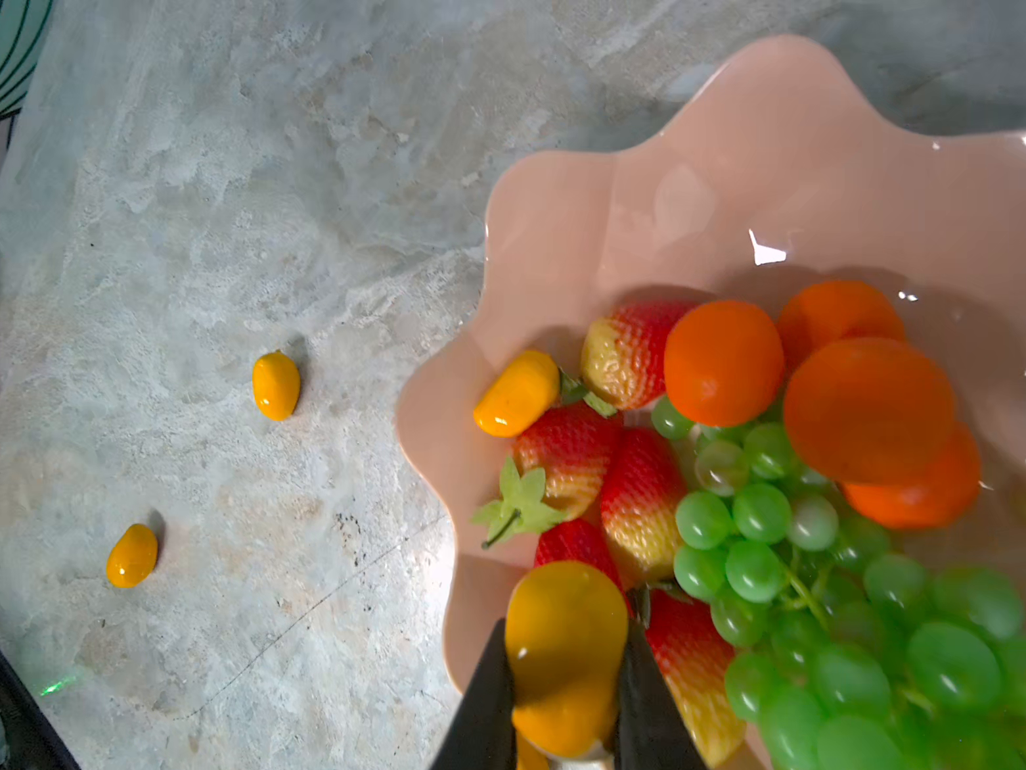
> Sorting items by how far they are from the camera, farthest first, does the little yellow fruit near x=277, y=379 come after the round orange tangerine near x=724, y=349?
no
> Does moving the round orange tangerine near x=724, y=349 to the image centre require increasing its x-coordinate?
no
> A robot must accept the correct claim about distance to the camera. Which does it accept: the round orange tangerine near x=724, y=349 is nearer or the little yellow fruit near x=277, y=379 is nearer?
the round orange tangerine is nearer
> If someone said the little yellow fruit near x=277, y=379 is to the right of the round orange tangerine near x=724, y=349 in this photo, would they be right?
no
